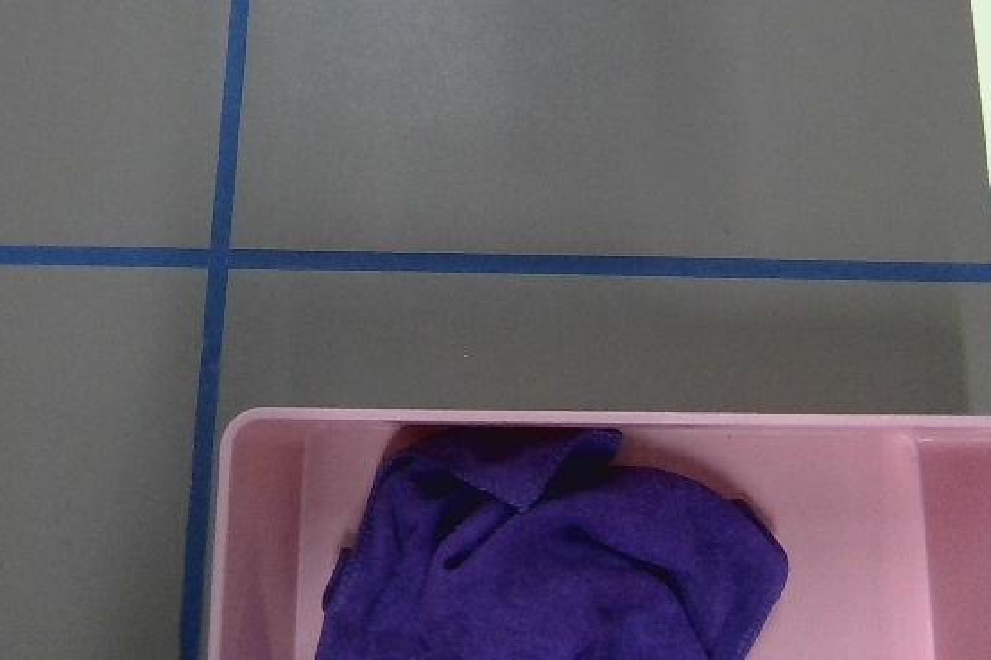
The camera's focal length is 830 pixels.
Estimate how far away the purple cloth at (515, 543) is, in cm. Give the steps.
True size ≈ 19.1 cm
Edges: (357, 543), (776, 543)
Size in the image = 776 − 357 = 419 px
Depth = focal length × true size ÷ size in the image = 830 × 19.1 ÷ 419 = 37.8 cm
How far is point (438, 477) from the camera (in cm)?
37.8
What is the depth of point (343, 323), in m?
0.418
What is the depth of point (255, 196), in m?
0.429
